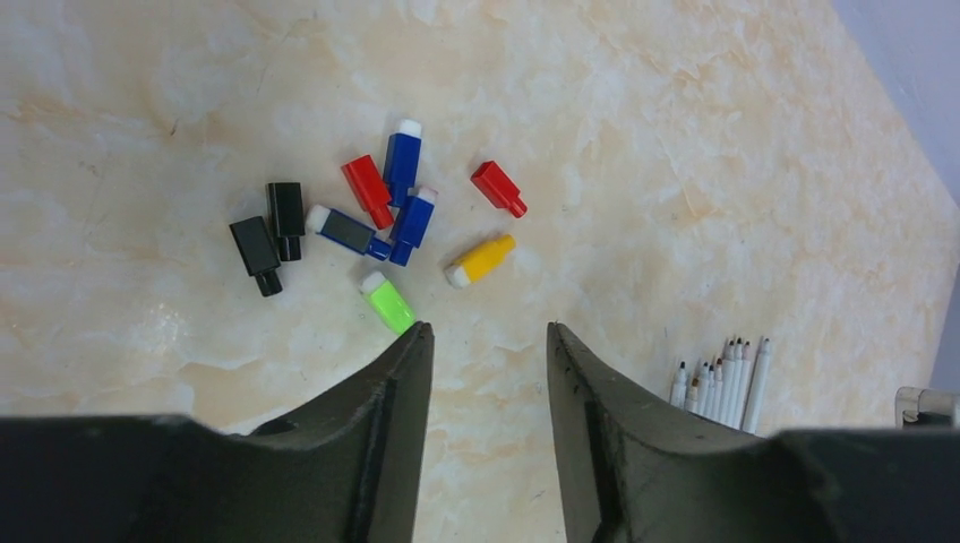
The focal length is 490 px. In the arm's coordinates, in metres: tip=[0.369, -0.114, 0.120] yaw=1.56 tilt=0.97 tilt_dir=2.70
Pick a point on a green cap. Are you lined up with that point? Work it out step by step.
Green cap: at (378, 289)
Where the gripper would land if lowered vertically: (384, 309)
Gap right in the picture: about -0.003 m
Gap up in the picture: about 0.010 m
Picture right, in the arm's axes = (cos(yaw), sin(yaw)) = (cos(1.56), sin(1.56)) = (0.011, 1.000)
Picture up, in the arm's axes = (-sin(yaw), cos(yaw)) = (-1.000, 0.011)
Move = gap right * picture right + gap up * picture up = -0.003 * (0.011, 1.000) + 0.010 * (-1.000, 0.011) = (-0.010, -0.003) m
Goal = tip + move = (0.369, -0.114) + (-0.010, -0.003) = (0.359, -0.117) m
Length of the move = sqrt((-0.010)^2 + (-0.003)^2) = 0.010 m
Lined up (within 0.02 m)? 0.010 < 0.02, so yes
